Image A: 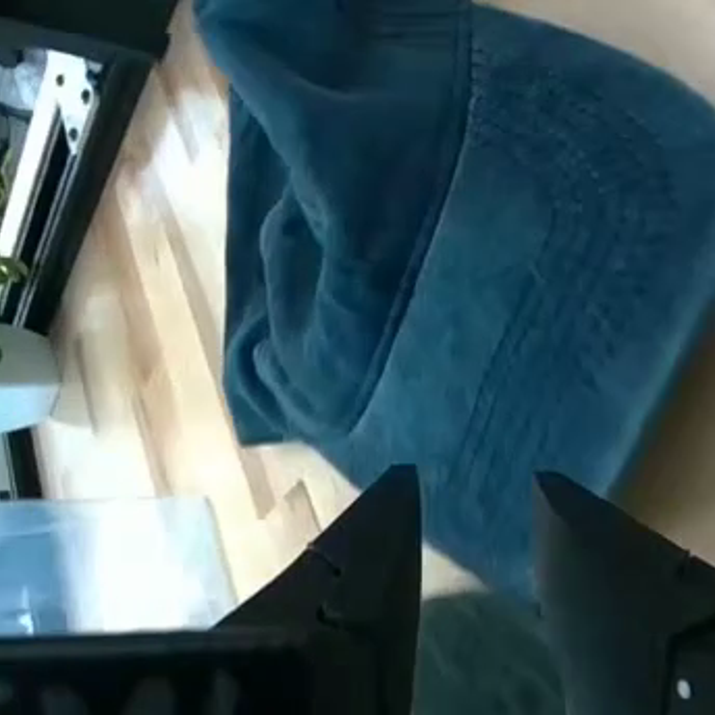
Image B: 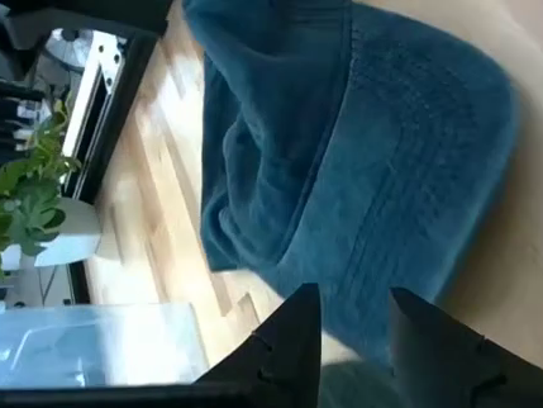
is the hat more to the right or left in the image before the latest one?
right
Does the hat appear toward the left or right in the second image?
right
